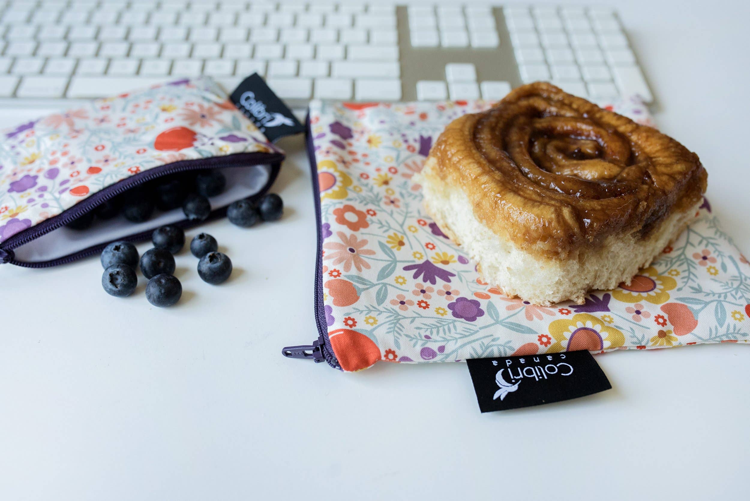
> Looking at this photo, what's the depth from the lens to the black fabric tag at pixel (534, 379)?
10.4in.
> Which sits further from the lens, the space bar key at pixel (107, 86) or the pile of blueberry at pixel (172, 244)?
The space bar key.
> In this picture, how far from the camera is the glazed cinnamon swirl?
10.9in.
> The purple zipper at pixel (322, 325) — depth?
10.7in.
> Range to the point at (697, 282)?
11.6in.
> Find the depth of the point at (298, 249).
12.5in.
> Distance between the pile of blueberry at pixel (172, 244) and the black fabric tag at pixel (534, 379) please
6.2in.
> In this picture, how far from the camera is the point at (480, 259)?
11.7in.
